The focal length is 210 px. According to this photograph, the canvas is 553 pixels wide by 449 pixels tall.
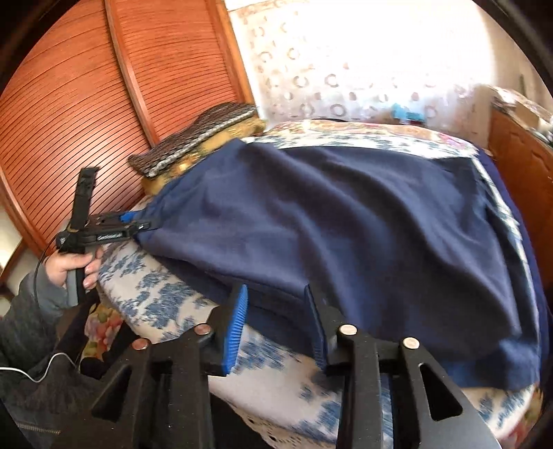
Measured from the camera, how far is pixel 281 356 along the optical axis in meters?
0.13

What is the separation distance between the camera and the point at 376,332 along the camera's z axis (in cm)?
12.1

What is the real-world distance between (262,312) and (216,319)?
78mm

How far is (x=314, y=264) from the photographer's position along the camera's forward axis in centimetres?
15.9

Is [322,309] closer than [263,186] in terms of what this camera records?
Yes

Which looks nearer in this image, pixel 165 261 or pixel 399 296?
pixel 399 296

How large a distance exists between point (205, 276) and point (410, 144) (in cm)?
41.9

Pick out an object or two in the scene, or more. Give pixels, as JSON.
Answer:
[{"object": "dark navy fleece garment", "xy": [346, 228]}]

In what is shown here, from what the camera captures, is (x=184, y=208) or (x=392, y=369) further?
(x=184, y=208)

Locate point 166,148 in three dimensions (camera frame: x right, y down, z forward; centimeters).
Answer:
(-22.8, -17.8, 37.5)

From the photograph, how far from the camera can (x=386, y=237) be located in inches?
6.09

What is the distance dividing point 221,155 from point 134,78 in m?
0.77

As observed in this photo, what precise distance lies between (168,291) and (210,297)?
0.05 meters

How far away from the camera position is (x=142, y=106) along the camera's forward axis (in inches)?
26.19

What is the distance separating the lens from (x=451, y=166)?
0.687 ft

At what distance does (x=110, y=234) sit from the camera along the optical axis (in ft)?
0.70

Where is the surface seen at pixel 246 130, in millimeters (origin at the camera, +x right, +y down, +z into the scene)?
(-74, -251, 471)

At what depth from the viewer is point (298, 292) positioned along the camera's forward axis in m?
0.14
